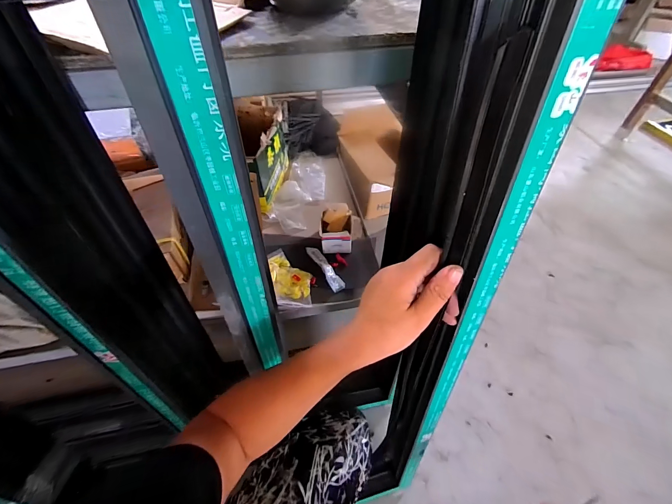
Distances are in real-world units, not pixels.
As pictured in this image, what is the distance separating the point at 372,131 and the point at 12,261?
1.236 metres

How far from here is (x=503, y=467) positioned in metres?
0.821

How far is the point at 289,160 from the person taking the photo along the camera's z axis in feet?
4.538

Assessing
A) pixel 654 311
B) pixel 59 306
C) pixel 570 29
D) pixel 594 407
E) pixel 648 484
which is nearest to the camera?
pixel 570 29

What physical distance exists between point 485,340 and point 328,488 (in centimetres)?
69.9

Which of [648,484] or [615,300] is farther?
[615,300]

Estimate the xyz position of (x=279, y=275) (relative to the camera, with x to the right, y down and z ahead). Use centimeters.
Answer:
(-17.5, 7.3, 99.0)

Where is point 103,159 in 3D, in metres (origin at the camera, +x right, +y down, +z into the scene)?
(-0.320, -0.127, 0.444)

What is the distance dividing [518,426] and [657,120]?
7.092 ft

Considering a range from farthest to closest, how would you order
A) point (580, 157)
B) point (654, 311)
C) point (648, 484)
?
point (580, 157) → point (654, 311) → point (648, 484)

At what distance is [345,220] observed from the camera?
1.076m

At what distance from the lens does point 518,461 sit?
2.711 feet

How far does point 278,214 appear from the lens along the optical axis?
1155 mm

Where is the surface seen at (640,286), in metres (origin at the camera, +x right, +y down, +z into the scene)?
(1.145, 0.131, 1.234)

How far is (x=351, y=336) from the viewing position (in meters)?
0.326

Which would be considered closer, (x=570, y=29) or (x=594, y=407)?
(x=570, y=29)

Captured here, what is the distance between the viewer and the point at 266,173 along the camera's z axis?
112.4 centimetres

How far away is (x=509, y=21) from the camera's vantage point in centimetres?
21.2

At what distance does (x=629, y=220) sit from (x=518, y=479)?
1335 mm

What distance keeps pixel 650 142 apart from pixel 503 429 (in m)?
2.137

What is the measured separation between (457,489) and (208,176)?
914mm

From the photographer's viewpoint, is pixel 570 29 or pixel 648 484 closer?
pixel 570 29

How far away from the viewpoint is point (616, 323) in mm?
1124
